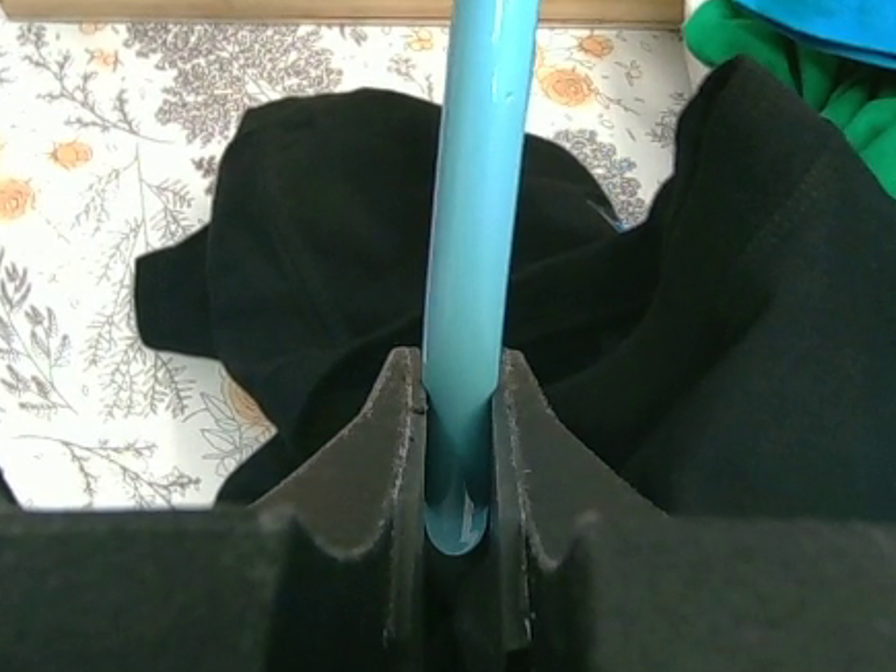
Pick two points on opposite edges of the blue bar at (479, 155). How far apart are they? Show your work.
Real span: about 1.1 cm
Edges: (439, 151), (519, 159)
Apparent span = sqrt((519 - 439)^2 + (159 - 151)^2) = 80 px
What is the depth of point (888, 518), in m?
0.188
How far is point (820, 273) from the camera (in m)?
0.175
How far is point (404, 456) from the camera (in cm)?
9.5
